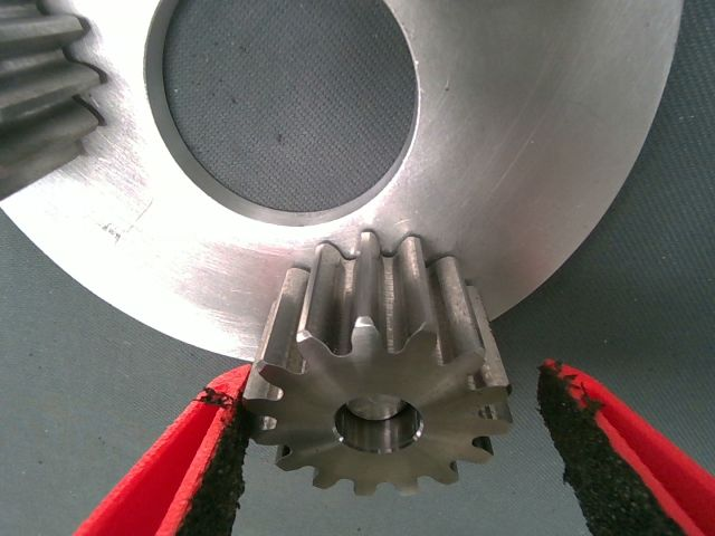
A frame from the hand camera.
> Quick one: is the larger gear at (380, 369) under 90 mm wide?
yes
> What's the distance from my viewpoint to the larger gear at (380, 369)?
roughly 72 mm
